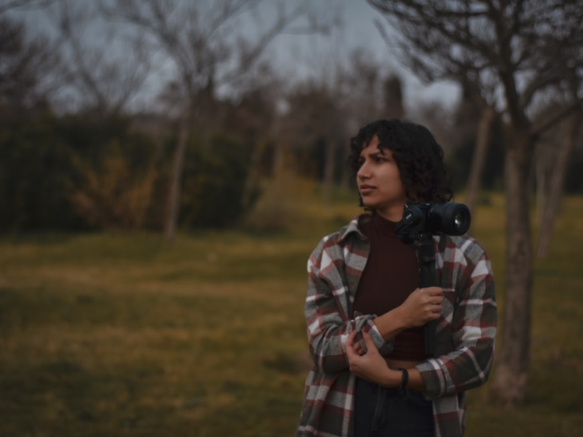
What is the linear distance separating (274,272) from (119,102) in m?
19.3

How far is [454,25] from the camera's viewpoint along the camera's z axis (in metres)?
4.94

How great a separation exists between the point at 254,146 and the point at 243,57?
32.6 ft

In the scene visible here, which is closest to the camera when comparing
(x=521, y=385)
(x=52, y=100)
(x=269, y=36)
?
(x=521, y=385)

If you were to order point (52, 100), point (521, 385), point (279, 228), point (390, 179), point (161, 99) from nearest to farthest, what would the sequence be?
point (390, 179), point (521, 385), point (279, 228), point (52, 100), point (161, 99)

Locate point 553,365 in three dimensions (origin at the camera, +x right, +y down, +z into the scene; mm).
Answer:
(2571, 1450, 6732)

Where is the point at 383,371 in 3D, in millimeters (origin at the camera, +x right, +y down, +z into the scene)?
(258, 430, 1933)

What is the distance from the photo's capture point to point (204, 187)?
19416 mm

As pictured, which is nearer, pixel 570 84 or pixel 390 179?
pixel 390 179

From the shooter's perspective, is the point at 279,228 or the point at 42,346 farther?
the point at 279,228

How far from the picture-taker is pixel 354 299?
2.12 metres

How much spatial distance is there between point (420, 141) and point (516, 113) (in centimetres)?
331

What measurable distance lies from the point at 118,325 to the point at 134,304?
1179 millimetres

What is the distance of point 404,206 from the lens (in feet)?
6.58

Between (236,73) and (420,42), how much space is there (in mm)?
12128

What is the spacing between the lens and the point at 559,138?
1896 centimetres

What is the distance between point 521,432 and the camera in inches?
181

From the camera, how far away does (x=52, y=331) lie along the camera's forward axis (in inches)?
300

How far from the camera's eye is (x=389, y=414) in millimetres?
2048

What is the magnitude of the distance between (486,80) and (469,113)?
10218mm

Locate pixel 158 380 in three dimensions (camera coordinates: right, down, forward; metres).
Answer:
(-1.16, 1.42, 6.03)

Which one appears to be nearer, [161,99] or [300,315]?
[300,315]

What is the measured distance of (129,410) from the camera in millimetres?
5149
